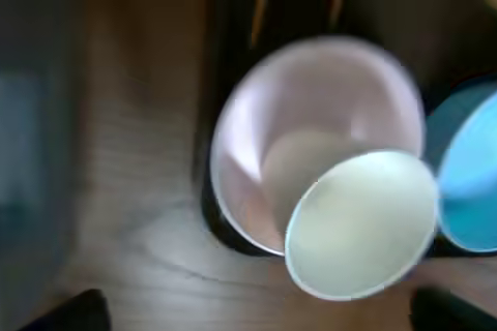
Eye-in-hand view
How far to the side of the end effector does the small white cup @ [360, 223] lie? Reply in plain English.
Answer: Should be 46 mm right.
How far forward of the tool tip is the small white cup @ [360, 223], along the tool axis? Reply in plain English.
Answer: It's 52 mm.
